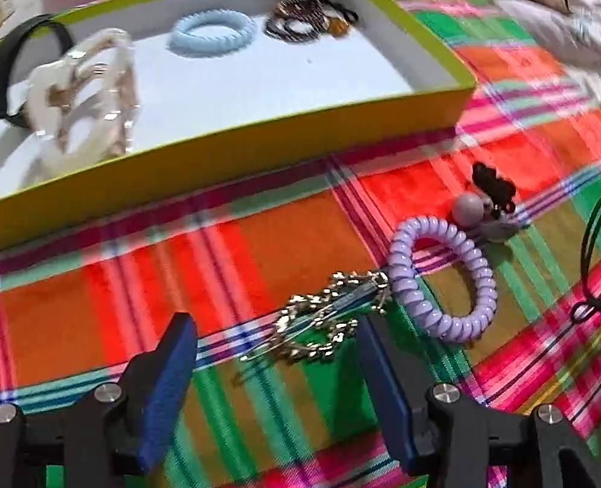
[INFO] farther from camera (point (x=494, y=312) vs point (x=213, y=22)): point (x=213, y=22)
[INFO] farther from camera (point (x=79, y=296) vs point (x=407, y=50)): point (x=407, y=50)
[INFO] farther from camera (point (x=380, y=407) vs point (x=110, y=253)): point (x=110, y=253)
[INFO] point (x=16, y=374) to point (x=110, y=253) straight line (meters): 0.065
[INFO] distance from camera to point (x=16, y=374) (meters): 0.105
